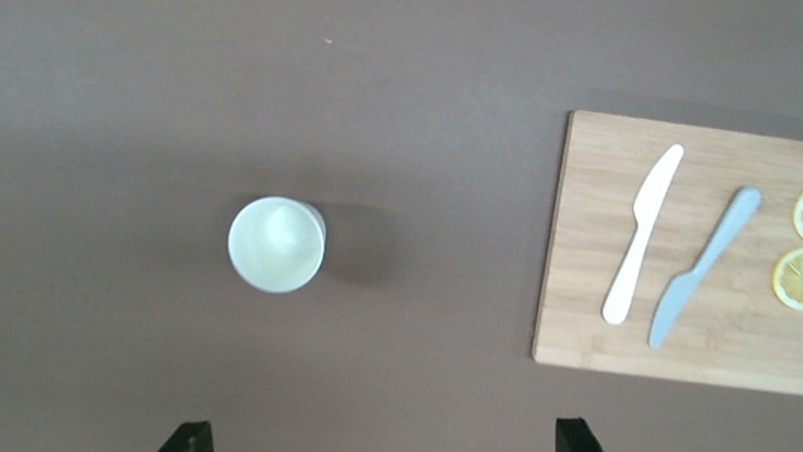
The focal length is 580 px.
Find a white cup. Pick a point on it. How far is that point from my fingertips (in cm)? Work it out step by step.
Where the fingertips would meet: at (384, 428), depth ≈ 16.4 cm
White cup: at (276, 236), depth ≈ 47.1 cm
Ahead = object depth − fingertip depth = 47.1 − 16.4 = 30.7 cm
Right of the fingertips ≈ -10.7 cm
Down from the fingertips ≈ -4.4 cm
Total distance = √(ahead² + right² + down²) = √(30.7² + (-10.7)² + (-4.4)²) = 32.8 cm
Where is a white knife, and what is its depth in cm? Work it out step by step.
Pixel: (647, 206)
Edge pixels: (608, 321), (669, 147)
Span in pixels = √((669 − 608)² + (321 − 147)²) = 184 px
Actual span ≈ 16.9 cm
Distance from the camera = focal length × actual span ÷ span in pixels = 580 × 16.9 ÷ 184 = 53.3 cm
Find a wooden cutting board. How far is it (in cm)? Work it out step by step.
Pixel: (737, 338)
Edge pixels: (704, 382), (739, 134)
Span in pixels = √((739 − 704)² + (382 − 134)²) = 250 px
Actual span ≈ 23.7 cm
Distance from the camera = focal length × actual span ÷ span in pixels = 580 × 23.7 ÷ 250 = 55.0 cm
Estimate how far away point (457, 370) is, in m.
0.56
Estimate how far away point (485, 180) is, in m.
0.54
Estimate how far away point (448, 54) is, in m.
0.53
